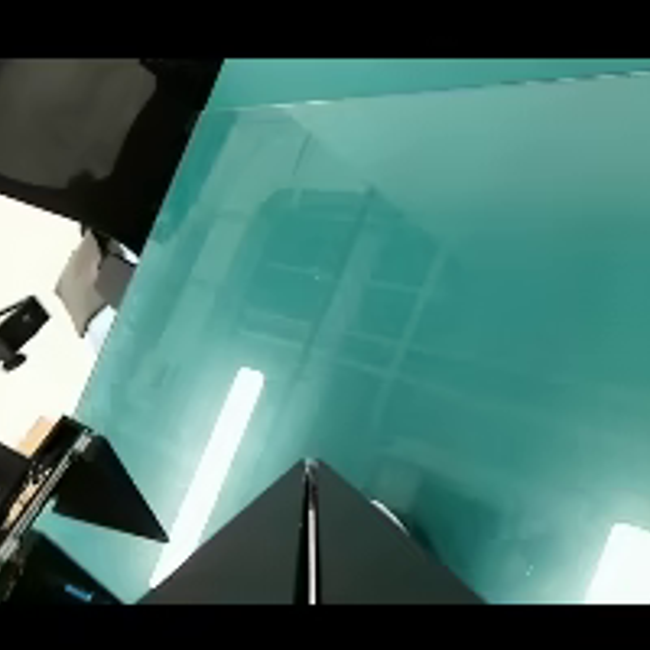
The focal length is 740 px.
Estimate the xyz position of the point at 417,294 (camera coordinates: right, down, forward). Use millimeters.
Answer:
(81, -27, 669)

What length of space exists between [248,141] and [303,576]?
86.3 centimetres

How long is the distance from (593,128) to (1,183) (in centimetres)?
127.0

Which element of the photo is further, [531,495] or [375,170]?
[375,170]

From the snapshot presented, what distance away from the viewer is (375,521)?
133 mm

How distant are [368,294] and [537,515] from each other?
0.866 ft

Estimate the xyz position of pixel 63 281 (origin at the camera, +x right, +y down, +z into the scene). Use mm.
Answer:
(-744, -126, 2085)

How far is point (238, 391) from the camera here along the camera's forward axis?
767 millimetres

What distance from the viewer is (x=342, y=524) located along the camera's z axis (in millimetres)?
132

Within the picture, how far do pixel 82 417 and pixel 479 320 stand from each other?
54.7 cm

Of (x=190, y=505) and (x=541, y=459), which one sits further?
(x=190, y=505)

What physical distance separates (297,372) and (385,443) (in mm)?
135

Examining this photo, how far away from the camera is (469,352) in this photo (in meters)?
0.612

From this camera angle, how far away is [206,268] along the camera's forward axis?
0.885m

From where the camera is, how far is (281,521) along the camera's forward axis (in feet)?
0.427

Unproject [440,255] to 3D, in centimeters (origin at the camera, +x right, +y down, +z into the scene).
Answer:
(10.1, -6.1, 67.0)

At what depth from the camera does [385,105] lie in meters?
0.796

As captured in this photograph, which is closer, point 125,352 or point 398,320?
point 398,320

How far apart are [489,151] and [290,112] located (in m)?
0.302

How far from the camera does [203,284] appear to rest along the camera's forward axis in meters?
0.877

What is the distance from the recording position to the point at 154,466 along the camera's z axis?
2.649 ft
